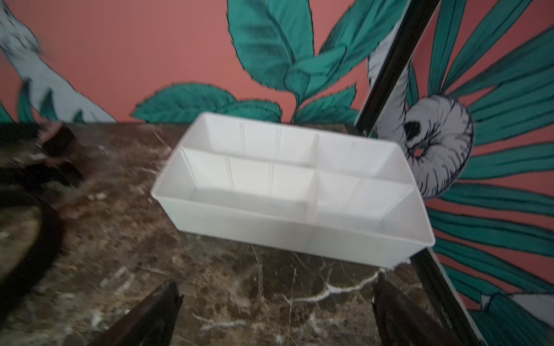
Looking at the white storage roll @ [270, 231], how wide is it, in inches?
Approx. 6.8in
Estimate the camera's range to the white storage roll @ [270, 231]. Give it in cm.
Approx. 23.1cm
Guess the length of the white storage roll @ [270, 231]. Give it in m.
Approx. 0.311m
